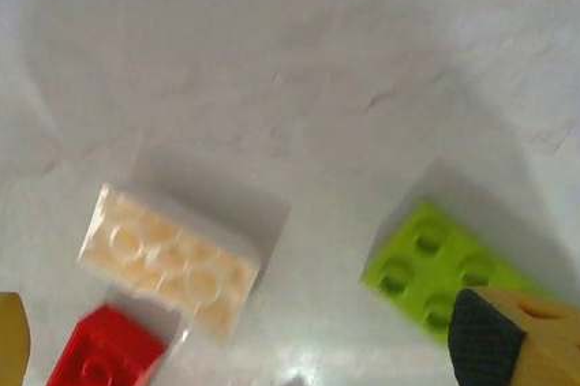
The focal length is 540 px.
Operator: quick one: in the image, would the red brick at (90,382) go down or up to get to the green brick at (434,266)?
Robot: up
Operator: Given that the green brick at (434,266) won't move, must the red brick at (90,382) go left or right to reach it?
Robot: right
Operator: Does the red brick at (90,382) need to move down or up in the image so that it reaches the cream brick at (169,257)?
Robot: up
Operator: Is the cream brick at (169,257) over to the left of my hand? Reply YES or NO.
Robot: YES
